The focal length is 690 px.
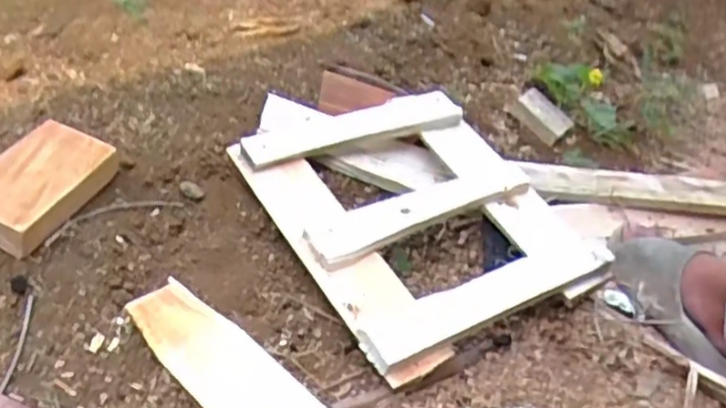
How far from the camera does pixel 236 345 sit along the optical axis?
69.5 cm

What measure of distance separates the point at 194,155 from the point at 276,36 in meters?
0.489

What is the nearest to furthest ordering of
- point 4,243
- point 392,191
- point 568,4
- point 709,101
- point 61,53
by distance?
1. point 4,243
2. point 392,191
3. point 61,53
4. point 709,101
5. point 568,4

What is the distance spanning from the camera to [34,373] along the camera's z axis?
64.3 centimetres

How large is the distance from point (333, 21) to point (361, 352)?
873 millimetres

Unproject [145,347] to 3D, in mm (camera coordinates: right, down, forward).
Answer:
(-216, 143, 691)

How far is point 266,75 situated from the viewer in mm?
1184

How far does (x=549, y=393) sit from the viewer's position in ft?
2.566

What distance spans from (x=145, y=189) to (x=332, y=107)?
0.331 m

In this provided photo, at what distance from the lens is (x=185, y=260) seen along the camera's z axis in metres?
0.794

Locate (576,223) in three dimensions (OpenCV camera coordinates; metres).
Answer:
(0.308, 0.028, 1.000)

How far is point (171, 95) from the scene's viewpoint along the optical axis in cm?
106.4

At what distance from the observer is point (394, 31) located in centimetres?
145.7

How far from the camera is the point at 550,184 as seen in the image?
1.076 metres

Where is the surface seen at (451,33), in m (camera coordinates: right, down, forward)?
(0.195, -0.378, 1.537)

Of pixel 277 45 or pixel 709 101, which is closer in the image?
pixel 277 45

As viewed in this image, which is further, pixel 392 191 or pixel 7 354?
pixel 392 191

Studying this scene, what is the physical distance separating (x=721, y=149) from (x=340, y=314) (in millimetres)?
1136

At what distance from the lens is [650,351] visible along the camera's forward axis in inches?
32.20

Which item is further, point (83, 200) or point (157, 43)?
point (157, 43)

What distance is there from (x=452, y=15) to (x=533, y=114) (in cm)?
42.5

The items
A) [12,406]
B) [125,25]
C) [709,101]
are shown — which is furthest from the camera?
[709,101]

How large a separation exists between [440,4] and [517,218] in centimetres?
87.3
